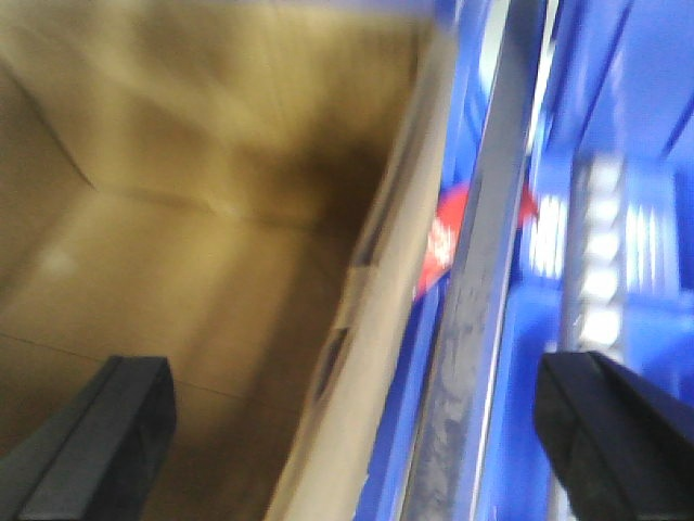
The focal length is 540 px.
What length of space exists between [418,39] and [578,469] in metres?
0.229

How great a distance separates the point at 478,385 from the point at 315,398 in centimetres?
18.4

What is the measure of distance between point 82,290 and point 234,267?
111 mm

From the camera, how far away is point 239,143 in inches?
15.09

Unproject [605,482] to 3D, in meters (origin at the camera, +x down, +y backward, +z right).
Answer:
(0.035, -0.080, 0.038)

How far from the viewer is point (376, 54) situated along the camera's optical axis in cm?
29.2

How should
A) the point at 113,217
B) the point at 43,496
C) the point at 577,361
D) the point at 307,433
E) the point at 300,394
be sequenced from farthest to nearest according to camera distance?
the point at 113,217
the point at 300,394
the point at 307,433
the point at 577,361
the point at 43,496

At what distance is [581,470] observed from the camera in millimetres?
89

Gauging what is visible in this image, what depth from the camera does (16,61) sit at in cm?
34.5

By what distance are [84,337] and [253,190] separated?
0.521ft

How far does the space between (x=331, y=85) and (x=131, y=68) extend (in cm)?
12.8

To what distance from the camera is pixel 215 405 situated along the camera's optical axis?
346 millimetres

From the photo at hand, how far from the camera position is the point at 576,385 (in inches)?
3.79

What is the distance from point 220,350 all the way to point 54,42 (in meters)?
0.219

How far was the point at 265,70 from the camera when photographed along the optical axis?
0.325 metres

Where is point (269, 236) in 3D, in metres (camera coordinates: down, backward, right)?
(-0.004, -0.430, -0.061)

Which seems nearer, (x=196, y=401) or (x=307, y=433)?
(x=307, y=433)

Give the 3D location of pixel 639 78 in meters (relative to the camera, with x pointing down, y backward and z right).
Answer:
(-0.118, -0.391, 0.212)

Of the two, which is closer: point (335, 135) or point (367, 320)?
point (367, 320)

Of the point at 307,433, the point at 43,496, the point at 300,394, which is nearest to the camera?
the point at 43,496

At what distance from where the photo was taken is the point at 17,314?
0.391 m

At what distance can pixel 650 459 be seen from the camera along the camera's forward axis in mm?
79

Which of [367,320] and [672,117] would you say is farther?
[672,117]
